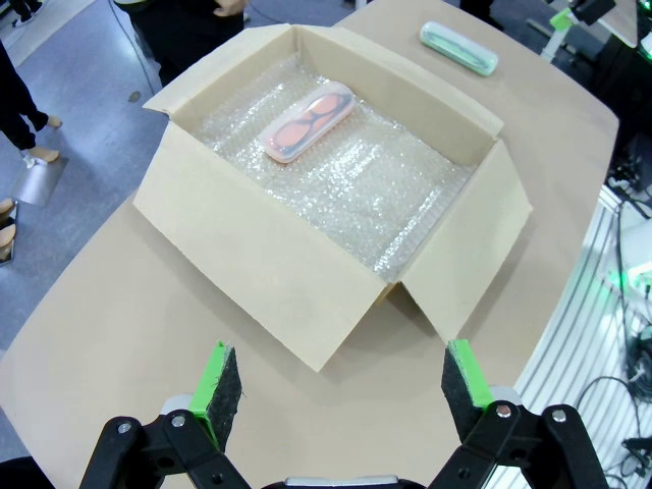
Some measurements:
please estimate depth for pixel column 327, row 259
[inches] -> 14.9 in
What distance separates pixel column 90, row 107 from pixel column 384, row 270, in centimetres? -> 203.0 cm
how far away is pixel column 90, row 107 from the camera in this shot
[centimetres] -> 167.0 cm
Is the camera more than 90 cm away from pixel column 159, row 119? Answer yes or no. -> yes
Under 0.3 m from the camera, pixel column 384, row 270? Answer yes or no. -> no
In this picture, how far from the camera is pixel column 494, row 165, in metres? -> 0.418 m
